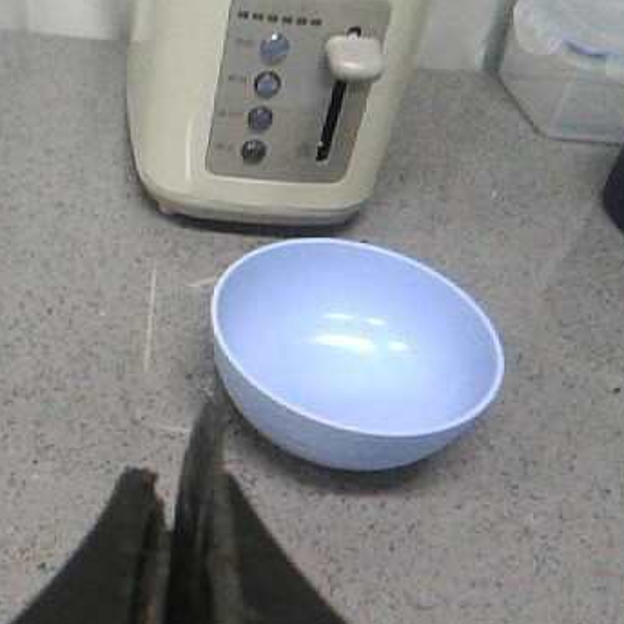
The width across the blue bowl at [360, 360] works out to 13.1cm.
